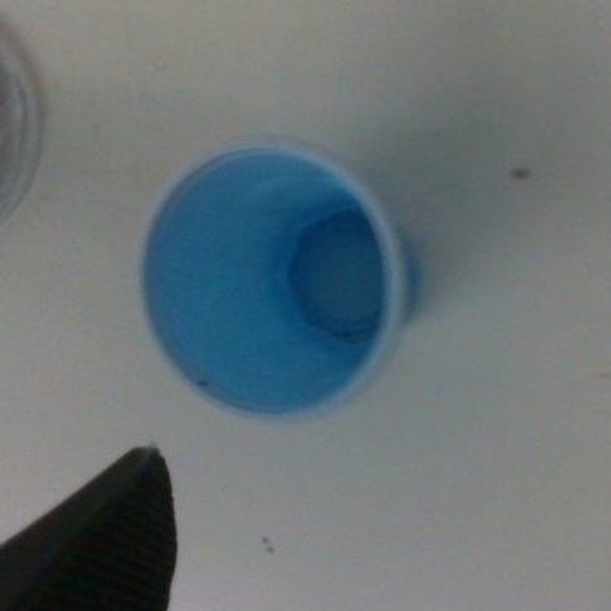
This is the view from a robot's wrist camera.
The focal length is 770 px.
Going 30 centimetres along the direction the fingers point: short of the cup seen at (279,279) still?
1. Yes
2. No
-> 2.
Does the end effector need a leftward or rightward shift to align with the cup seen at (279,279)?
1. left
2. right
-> 1.
